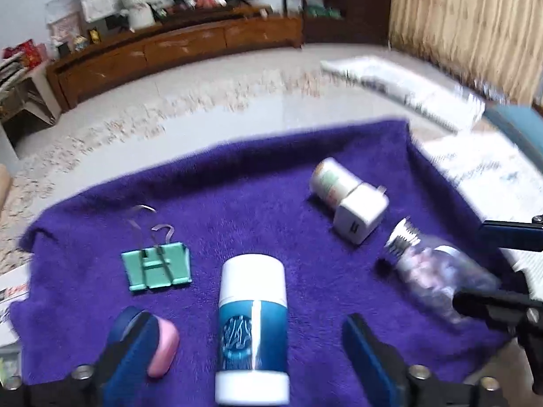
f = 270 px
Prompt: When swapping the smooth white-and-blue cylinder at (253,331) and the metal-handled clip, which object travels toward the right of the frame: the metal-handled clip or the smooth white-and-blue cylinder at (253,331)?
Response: The metal-handled clip

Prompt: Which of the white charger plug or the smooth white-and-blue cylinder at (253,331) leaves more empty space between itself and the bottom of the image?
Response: The white charger plug

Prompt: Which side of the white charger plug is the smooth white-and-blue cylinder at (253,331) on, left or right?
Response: Left

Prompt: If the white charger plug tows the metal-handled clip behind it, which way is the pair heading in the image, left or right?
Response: Right

